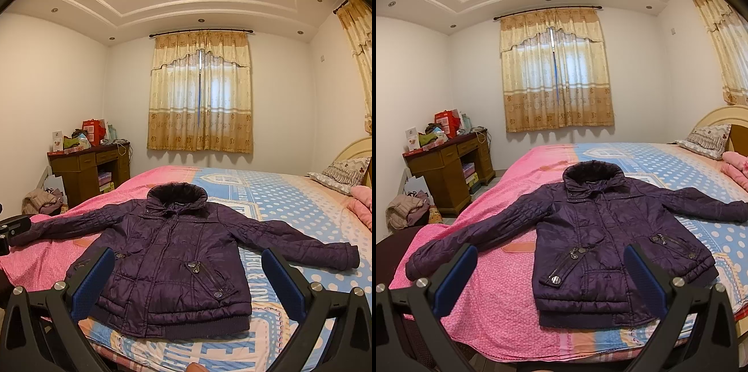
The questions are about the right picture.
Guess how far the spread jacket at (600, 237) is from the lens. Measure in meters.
0.395
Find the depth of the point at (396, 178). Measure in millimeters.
1160
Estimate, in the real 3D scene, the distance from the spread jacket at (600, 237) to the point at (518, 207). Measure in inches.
9.5
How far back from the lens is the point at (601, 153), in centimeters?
117.4
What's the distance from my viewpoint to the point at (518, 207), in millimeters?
486
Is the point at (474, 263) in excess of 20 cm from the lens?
no
